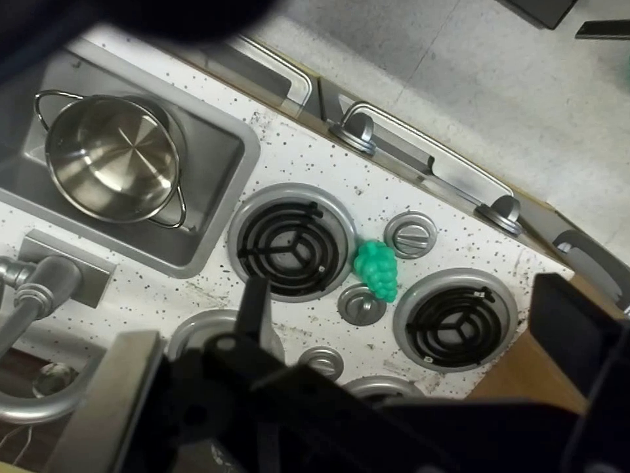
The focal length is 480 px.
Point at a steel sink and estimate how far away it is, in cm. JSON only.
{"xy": [214, 164], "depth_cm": 48.6}
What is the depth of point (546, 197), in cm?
111.7
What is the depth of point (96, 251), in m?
0.514
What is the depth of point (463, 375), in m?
0.570
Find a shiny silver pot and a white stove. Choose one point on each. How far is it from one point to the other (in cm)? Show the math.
Shiny silver pot: at (113, 157), depth ~ 50.1 cm
White stove: at (300, 324), depth ~ 55.2 cm
Gap in the image plane ~ 26.6 cm
Depth gap = 55.2 - 50.1 = 5.1 cm
Distance = sqrt(gap in the image plane**2 + depth gap**2) = sqrt(26.6**2 + 5.1**2) = 27.1 cm
